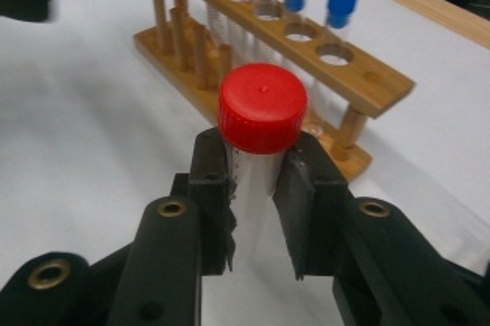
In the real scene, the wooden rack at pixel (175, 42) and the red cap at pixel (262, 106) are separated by 23 centimetres, point to point.
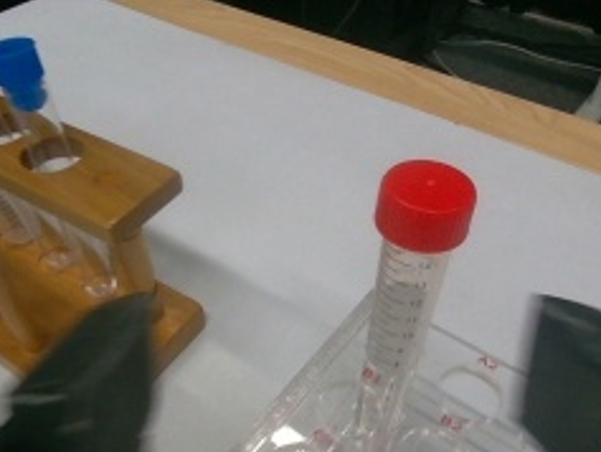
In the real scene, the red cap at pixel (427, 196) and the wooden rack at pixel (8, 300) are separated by 16 centimetres, point to point.
